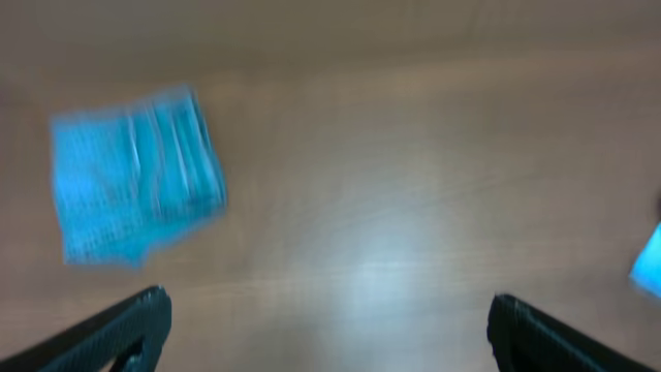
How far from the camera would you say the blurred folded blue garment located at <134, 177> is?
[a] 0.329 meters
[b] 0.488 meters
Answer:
[b] 0.488 meters
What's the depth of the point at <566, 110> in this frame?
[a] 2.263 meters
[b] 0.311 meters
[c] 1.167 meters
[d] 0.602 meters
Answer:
[d] 0.602 meters
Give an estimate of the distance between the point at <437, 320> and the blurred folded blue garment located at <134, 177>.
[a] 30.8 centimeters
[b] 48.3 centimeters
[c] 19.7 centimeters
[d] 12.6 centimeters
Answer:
[b] 48.3 centimeters
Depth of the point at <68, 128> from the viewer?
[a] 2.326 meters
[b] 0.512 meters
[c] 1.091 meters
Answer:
[b] 0.512 meters
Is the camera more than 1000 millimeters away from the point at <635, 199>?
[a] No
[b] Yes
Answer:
[a] No
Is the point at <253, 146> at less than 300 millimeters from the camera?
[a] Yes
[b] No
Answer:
[b] No
